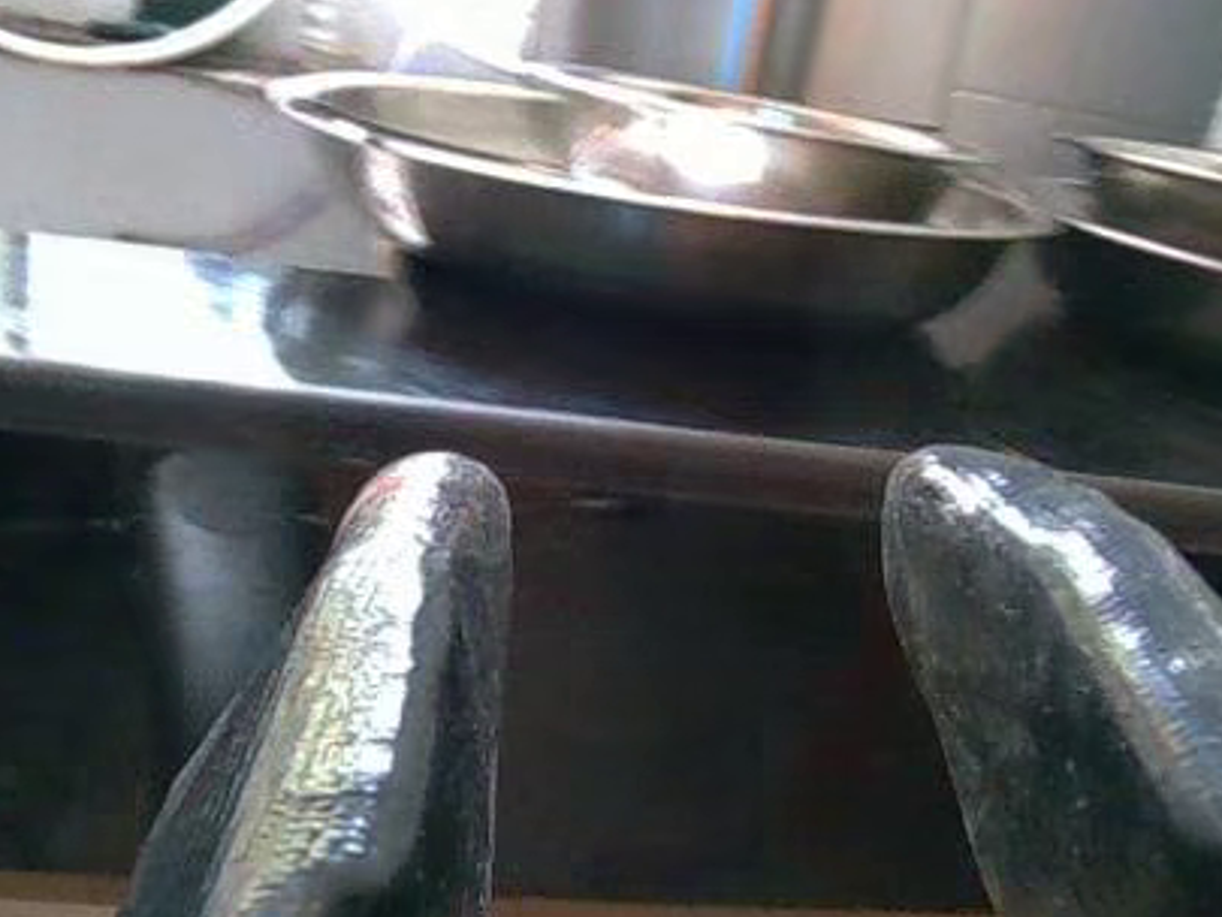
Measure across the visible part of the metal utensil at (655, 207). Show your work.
True size ≈ 15.1 cm
Endpoints: (332, 150), (992, 267)
Size in the image = √((992 − 332)² + (267 − 150)²) = 670 px
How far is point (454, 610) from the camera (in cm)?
7.3
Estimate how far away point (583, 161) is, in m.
0.324
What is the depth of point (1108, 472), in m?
0.235
